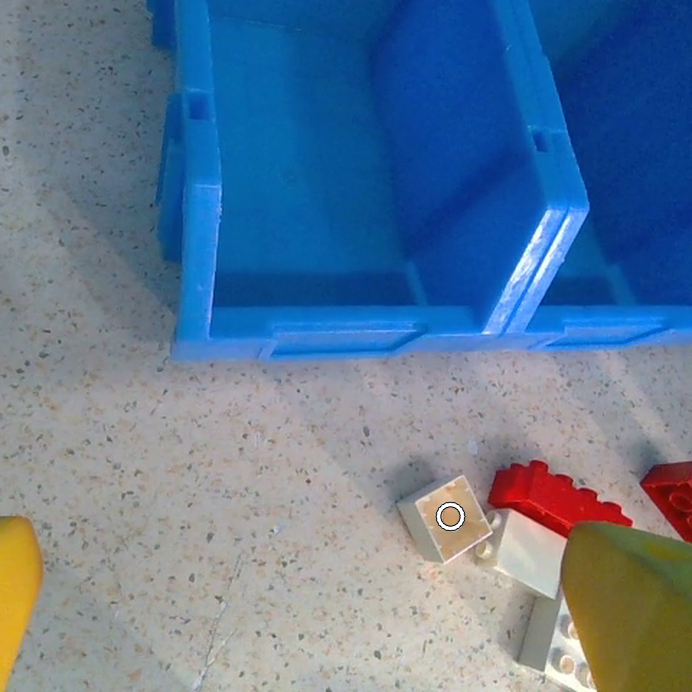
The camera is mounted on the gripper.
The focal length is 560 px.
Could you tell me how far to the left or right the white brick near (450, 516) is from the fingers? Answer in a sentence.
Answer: I'd say 3 inches right.
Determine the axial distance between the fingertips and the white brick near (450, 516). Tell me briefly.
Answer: Roughly 5 inches.
